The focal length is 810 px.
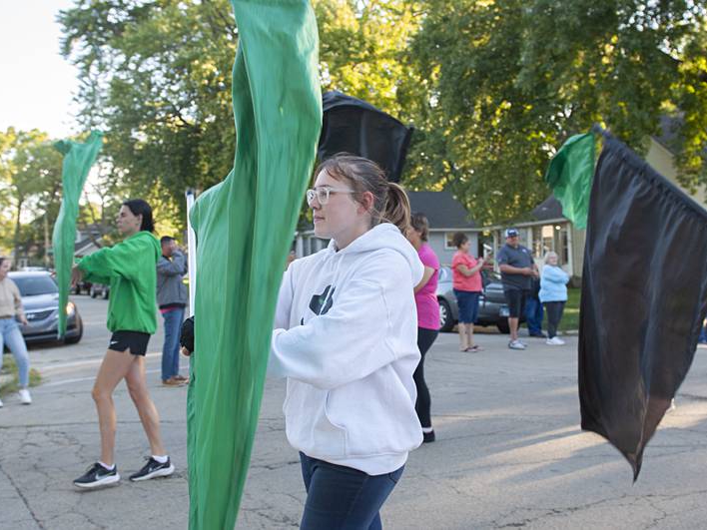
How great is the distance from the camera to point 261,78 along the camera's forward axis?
218 cm

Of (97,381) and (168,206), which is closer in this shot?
(97,381)

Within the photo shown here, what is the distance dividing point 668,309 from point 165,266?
758 cm

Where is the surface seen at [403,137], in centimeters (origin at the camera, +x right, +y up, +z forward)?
(38, 97, 615)

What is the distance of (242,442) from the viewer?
2.26 metres

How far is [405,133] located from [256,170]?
3895mm

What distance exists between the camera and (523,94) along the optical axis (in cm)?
2116

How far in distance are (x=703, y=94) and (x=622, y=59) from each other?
4.84 metres

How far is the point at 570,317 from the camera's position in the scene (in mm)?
20020

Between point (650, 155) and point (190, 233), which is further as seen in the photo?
point (650, 155)

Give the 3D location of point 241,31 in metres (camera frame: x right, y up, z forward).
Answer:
(-0.30, 0.63, 2.19)

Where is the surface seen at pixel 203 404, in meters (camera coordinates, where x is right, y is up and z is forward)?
(-0.45, -0.42, 2.45)

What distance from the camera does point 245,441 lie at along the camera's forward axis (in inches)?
88.9

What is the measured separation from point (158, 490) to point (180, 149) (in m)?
29.6

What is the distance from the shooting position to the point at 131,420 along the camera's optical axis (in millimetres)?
8236

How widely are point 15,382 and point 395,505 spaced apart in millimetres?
7539

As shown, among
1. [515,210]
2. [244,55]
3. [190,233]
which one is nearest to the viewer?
[244,55]

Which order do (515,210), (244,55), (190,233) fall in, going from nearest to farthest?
(244,55) → (190,233) → (515,210)

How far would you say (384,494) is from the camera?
8.64ft

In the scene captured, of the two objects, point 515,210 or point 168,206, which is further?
point 168,206

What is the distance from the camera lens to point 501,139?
76.4ft

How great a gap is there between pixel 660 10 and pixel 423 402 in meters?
14.4

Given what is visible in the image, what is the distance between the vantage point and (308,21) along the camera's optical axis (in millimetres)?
2263
